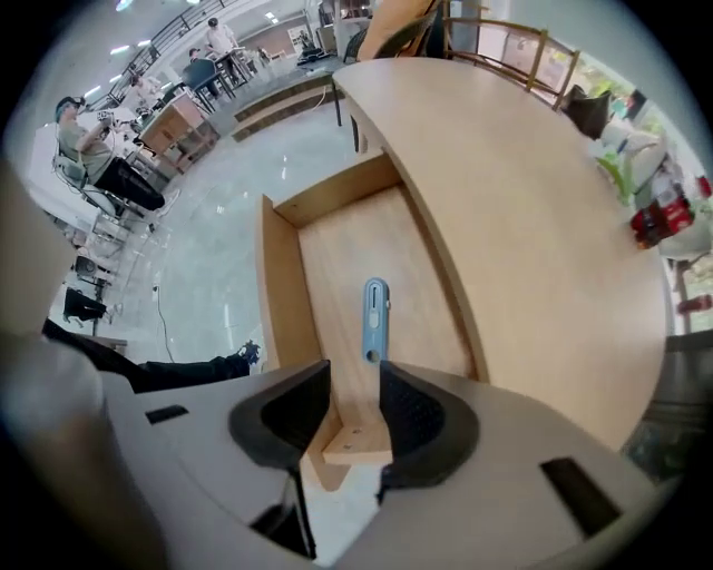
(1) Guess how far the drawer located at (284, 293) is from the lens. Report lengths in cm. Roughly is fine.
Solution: 20
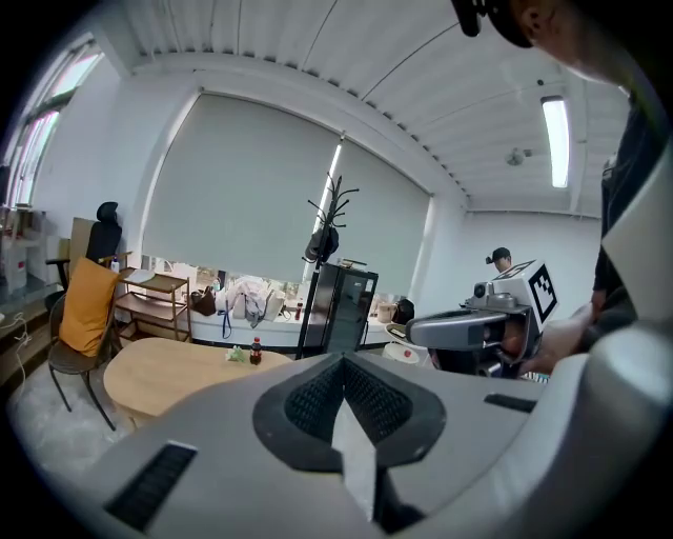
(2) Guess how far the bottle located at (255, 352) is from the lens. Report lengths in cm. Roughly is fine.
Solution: 73
